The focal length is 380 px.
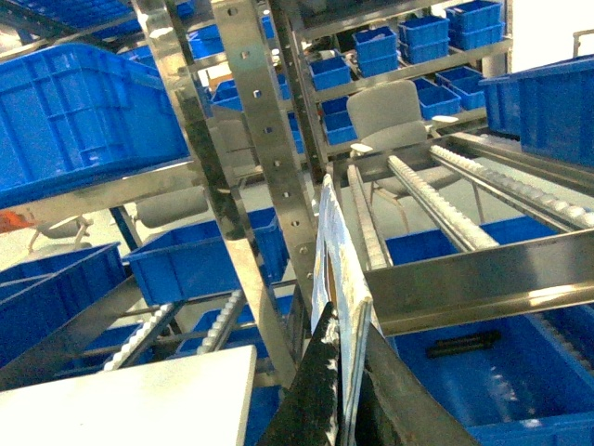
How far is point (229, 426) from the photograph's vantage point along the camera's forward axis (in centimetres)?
51.6

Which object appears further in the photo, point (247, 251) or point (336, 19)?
point (336, 19)

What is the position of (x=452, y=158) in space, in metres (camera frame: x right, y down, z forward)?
(0.403, -0.197, 1.020)

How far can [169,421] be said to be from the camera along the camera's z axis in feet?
1.831

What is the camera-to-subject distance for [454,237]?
24.32 inches

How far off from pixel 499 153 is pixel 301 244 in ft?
2.060

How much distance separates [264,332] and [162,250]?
1.728 feet

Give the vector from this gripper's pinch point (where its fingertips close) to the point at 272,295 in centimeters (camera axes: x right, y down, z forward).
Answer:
(-6.5, 9.1, 54.5)

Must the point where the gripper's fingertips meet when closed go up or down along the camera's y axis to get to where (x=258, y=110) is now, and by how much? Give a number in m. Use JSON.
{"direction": "up", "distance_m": 0.185}

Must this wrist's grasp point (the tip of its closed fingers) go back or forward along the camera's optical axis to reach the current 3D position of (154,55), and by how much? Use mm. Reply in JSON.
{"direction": "forward", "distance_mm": 351}

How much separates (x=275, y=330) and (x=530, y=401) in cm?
64.4

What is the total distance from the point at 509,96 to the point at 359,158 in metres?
0.486

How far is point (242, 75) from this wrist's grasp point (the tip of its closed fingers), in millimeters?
453

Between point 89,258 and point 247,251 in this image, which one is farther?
point 89,258

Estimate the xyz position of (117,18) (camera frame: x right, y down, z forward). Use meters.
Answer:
(-0.522, -0.591, 1.033)

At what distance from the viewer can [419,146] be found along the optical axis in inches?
48.50

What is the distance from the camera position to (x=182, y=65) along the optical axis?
457 mm

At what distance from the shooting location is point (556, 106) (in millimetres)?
711

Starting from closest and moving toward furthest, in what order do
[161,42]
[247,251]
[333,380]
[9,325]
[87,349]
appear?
[333,380]
[161,42]
[247,251]
[9,325]
[87,349]

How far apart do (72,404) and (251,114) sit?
59.3 centimetres

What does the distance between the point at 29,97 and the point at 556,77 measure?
862mm

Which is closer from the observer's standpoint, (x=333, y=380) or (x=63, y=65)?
(x=333, y=380)

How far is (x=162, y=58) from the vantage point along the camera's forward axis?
0.452m

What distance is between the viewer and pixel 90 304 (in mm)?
1217

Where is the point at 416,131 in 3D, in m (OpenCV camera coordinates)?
(0.525, -0.468, 1.762)

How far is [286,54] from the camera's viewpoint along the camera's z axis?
3.257 feet

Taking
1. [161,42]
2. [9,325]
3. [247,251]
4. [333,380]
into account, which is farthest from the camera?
[9,325]
